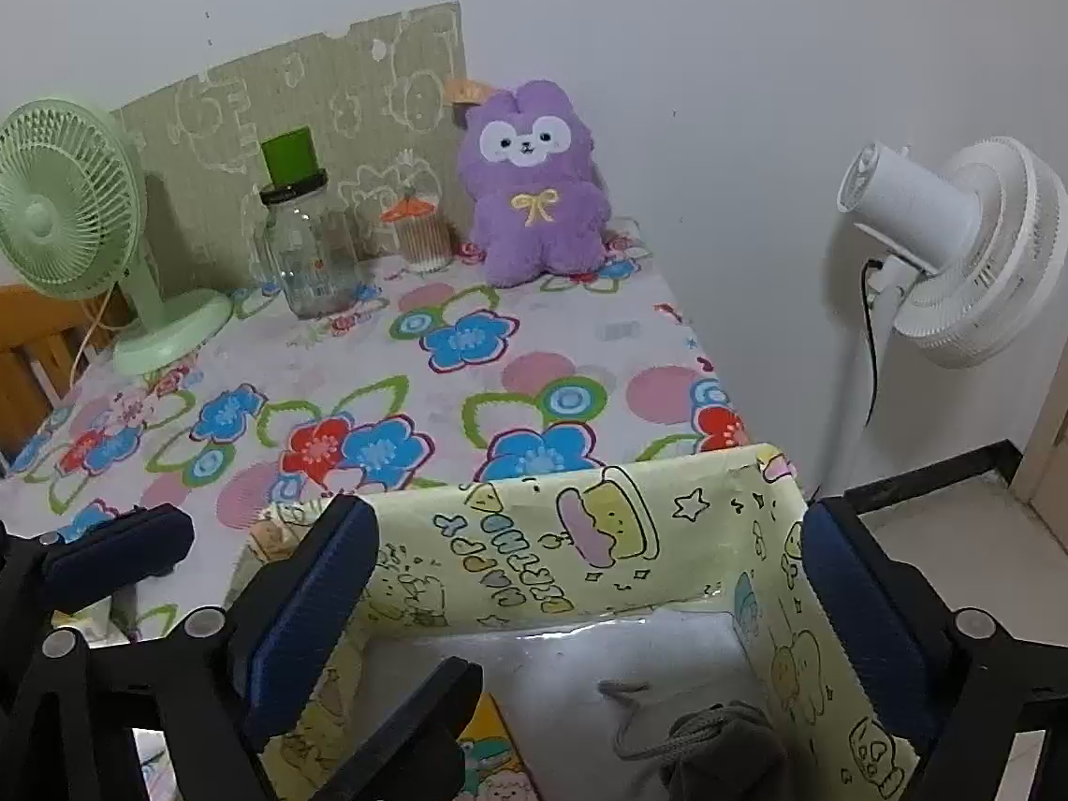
| true distance the white fan near x=974, y=239 to the purple plush near x=527, y=150 | 49 cm |
| the purple plush physical width | 12 cm |
| front-most of the grey drawstring pouch, the white fan | the grey drawstring pouch |
